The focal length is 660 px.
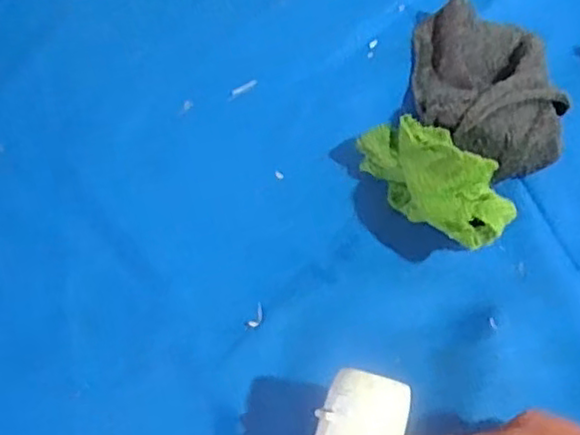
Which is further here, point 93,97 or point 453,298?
point 93,97

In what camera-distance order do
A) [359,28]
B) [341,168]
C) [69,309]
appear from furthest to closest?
[359,28]
[341,168]
[69,309]

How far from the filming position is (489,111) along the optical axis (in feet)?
1.211

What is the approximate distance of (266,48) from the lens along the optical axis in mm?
427

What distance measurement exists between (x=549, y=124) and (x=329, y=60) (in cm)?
13.5

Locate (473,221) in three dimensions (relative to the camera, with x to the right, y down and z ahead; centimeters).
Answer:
(8.8, 0.3, 32.8)

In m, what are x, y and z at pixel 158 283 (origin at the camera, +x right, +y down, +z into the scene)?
(-0.071, 0.036, 0.352)

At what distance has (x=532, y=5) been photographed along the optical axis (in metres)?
0.441

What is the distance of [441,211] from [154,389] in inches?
6.66

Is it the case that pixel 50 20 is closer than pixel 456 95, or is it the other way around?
pixel 456 95

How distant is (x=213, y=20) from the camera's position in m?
0.436

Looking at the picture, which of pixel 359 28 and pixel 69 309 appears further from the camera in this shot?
pixel 359 28

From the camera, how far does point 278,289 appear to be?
353mm

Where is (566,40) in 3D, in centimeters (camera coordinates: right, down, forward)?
(16.8, -10.6, 43.1)

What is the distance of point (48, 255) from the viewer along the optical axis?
14.06 inches

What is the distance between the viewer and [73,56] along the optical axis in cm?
42.3

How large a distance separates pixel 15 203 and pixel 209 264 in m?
0.116

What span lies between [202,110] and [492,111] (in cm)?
16.4

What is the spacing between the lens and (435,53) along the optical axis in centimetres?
42.0

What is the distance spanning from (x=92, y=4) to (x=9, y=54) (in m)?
0.062

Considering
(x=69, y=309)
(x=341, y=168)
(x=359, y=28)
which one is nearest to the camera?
(x=69, y=309)

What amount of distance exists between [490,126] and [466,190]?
53 millimetres

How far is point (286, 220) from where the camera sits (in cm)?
37.2
